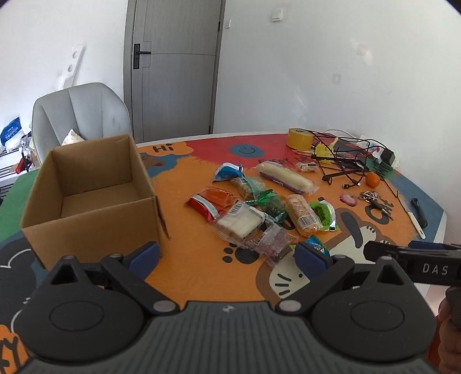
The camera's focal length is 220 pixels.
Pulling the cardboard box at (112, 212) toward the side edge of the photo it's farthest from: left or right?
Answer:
Right
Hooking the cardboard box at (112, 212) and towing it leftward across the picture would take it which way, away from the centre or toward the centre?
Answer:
Away from the centre
